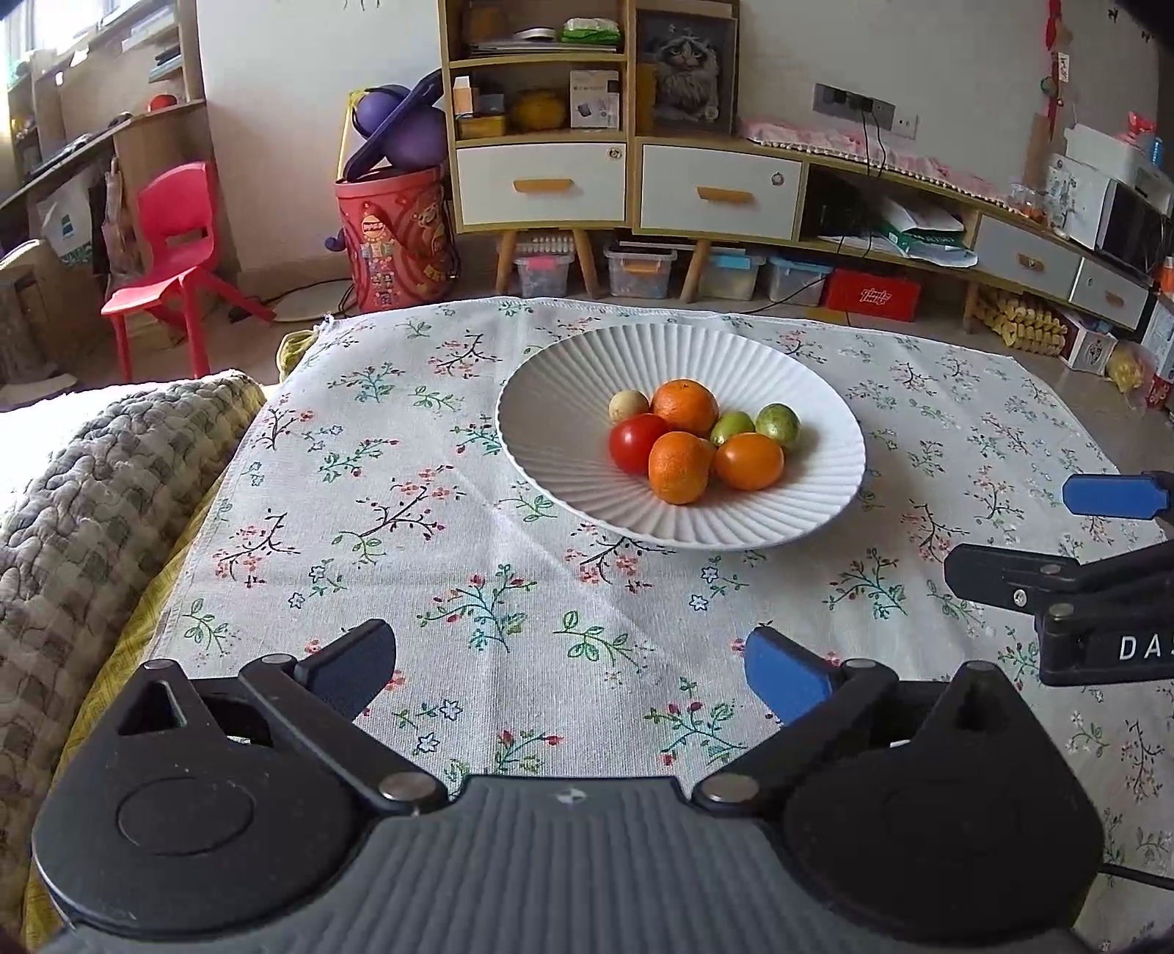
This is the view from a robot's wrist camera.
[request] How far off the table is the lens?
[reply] 212 mm
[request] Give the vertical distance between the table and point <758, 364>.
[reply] 35 mm
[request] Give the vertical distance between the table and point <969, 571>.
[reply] 99 mm
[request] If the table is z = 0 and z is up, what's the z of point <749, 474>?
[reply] 30 mm
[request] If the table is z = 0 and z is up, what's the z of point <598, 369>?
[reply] 25 mm
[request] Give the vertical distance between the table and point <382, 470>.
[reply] 0 mm
